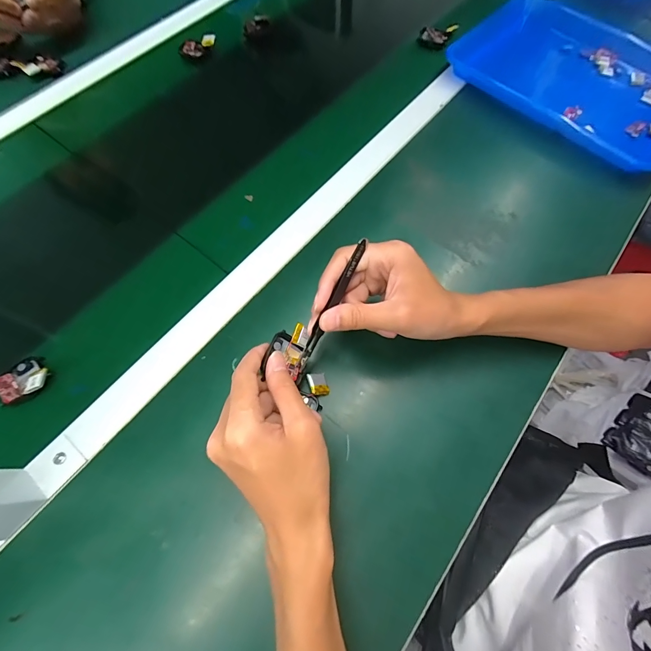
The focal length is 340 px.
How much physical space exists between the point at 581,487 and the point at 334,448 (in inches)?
12.99

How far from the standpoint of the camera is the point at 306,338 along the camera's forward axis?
30.0 cm

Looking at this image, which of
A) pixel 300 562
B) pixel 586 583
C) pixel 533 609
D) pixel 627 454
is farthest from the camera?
pixel 627 454

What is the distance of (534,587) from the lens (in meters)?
0.349

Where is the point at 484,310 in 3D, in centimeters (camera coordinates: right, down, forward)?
(13.9, -1.3, 29.6)

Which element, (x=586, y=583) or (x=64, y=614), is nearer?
(x=586, y=583)

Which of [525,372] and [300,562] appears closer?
[300,562]

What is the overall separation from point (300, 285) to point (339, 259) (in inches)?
4.60

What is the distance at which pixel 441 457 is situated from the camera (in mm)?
318

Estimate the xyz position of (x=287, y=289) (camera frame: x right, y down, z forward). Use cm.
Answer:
(-4.2, -4.0, 38.1)

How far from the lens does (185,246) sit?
40.4cm

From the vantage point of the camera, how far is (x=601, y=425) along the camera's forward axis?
2.157ft

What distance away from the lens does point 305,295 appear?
0.384 meters

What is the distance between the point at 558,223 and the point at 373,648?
0.476m

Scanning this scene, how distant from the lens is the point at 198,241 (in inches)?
15.99

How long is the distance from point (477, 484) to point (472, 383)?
0.093 m

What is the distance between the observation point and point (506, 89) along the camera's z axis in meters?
0.471

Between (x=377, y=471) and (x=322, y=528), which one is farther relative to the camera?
(x=377, y=471)

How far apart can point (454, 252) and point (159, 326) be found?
1.151 feet

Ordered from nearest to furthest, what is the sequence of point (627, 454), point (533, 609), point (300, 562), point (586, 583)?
point (300, 562) < point (586, 583) < point (533, 609) < point (627, 454)

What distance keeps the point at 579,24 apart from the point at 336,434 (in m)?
0.746

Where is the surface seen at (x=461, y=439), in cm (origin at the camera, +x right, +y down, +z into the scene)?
(13.1, 10.9, 32.5)

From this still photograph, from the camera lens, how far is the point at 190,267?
398 millimetres
